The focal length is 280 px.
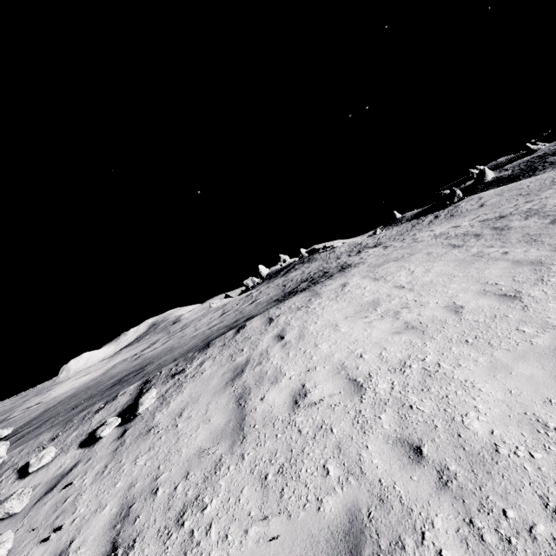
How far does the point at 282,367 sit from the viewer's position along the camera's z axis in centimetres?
610

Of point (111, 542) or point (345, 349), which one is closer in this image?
point (111, 542)

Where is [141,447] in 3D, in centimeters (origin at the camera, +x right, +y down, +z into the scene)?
(-266, 330, 540)

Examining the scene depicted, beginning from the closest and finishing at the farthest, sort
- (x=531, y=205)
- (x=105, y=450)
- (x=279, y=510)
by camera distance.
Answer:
1. (x=279, y=510)
2. (x=105, y=450)
3. (x=531, y=205)

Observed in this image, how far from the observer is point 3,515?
4.93 meters

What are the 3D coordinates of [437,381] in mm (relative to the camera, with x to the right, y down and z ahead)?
(2491, 1622, 4344)

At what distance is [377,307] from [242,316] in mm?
9626

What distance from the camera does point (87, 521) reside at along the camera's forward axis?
14.1ft

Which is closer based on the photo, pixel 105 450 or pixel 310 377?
pixel 310 377

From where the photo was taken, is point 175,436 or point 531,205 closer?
point 175,436

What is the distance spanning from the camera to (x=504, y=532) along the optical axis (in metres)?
2.47

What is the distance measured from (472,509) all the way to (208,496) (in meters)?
3.19

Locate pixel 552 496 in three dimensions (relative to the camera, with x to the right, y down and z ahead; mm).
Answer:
(2534, 2020, 2570)

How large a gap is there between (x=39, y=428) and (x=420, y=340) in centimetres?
1197

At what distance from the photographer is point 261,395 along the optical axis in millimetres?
5469

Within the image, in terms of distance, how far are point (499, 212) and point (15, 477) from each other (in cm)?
2433

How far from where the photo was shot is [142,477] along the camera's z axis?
15.3ft

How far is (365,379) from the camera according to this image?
4.85m

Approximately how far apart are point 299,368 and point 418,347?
2378 millimetres

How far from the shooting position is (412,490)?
304 centimetres

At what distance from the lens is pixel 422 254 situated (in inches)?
457

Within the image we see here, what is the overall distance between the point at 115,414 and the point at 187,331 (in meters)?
16.2

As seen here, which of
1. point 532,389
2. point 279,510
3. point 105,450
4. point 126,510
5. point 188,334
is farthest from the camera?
point 188,334
